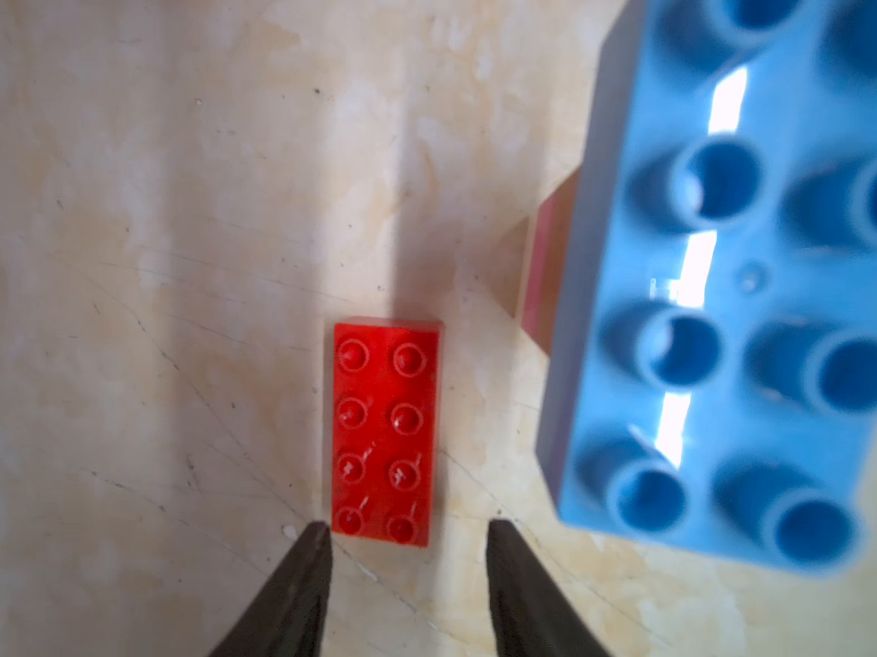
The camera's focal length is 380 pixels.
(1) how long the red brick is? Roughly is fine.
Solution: about 65 mm
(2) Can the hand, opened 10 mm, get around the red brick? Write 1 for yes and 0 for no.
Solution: 0
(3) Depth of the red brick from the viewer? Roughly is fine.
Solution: about 113 mm
